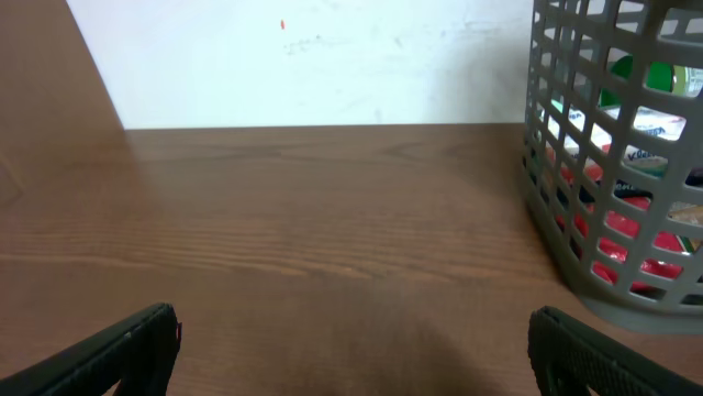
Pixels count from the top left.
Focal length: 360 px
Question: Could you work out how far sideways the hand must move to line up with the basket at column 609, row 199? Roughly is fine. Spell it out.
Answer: Right: sixteen centimetres

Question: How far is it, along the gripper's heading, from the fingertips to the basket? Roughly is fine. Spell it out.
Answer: Thirteen centimetres

